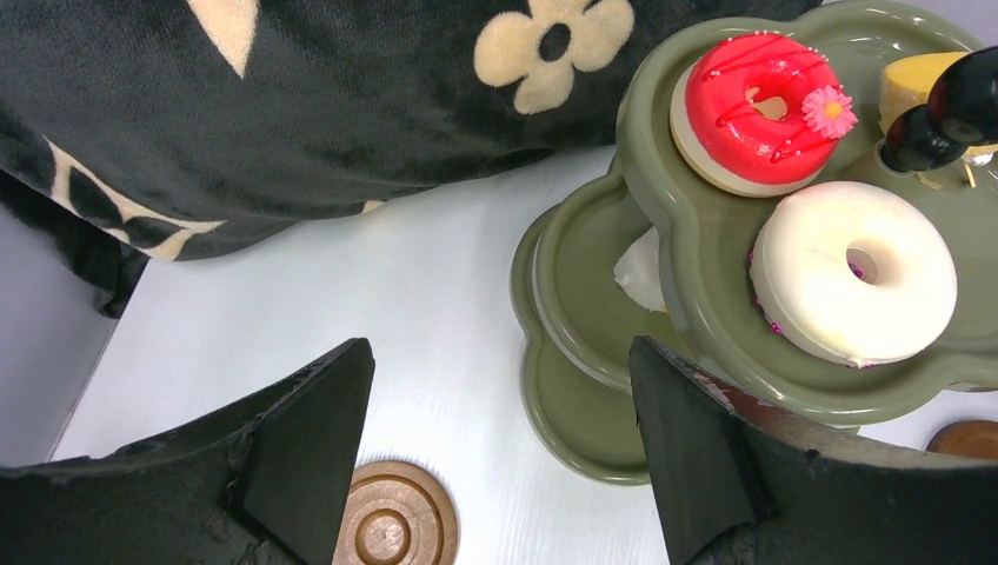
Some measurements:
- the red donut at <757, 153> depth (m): 0.19
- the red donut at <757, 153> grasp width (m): 0.06
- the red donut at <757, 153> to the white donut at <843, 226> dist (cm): 4
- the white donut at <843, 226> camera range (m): 0.18
